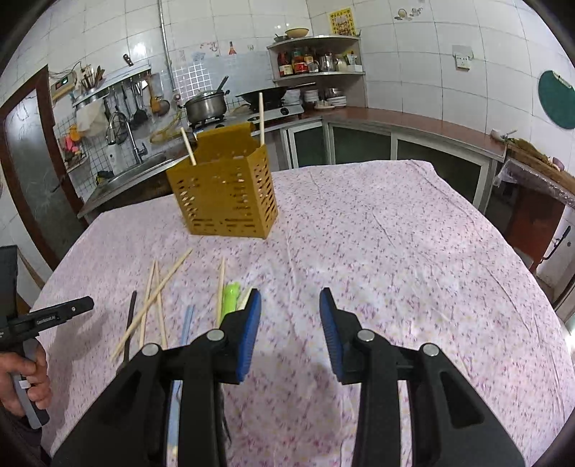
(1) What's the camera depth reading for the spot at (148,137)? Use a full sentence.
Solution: The camera is separated from the spot at (148,137) by 1162 millimetres.
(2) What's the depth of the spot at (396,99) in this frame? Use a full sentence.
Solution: The camera depth at the spot at (396,99) is 1279 millimetres.
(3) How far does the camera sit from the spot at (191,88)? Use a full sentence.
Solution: Relative to the camera, the spot at (191,88) sits at a depth of 1207 millimetres.
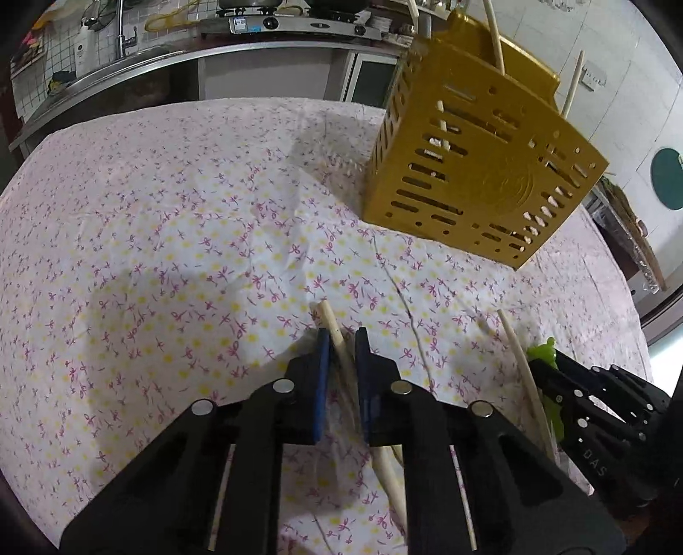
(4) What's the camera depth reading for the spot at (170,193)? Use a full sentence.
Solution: The camera is separated from the spot at (170,193) by 153 millimetres.
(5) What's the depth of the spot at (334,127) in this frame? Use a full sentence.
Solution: The camera depth at the spot at (334,127) is 245 millimetres.
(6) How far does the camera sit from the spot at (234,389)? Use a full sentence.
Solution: Relative to the camera, the spot at (234,389) sits at a depth of 105 millimetres.
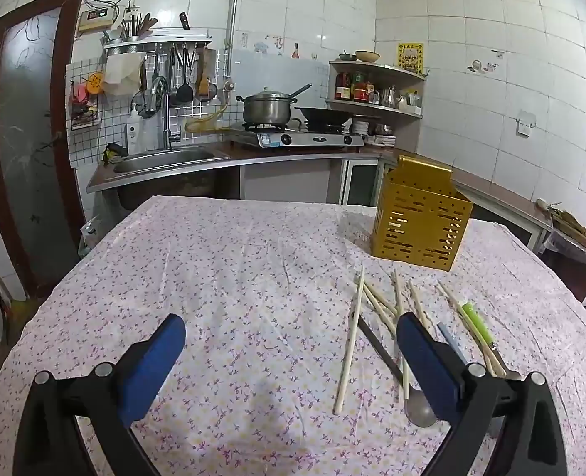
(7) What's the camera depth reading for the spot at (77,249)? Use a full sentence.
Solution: The camera is separated from the spot at (77,249) by 1158 millimetres.
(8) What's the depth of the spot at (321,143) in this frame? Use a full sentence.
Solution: The camera depth at the spot at (321,143) is 1264 millimetres.
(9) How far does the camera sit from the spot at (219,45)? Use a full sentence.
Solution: Relative to the camera, the spot at (219,45) sits at a depth of 1147 millimetres.
